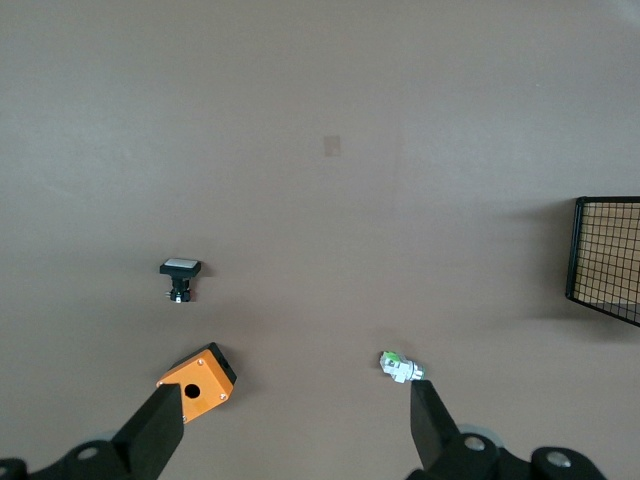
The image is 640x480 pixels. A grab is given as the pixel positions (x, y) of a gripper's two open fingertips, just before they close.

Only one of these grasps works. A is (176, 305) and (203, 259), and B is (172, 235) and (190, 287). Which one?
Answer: A

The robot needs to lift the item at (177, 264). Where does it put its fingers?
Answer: [[164, 278], [207, 271]]

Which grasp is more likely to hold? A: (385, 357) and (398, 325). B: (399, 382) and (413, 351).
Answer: B

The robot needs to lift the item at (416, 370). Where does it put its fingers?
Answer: [[389, 376], [402, 350]]

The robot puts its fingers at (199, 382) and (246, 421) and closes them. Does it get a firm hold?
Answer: No

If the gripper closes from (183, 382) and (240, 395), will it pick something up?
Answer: Yes

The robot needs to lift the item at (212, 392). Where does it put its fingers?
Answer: [[179, 382], [236, 365]]

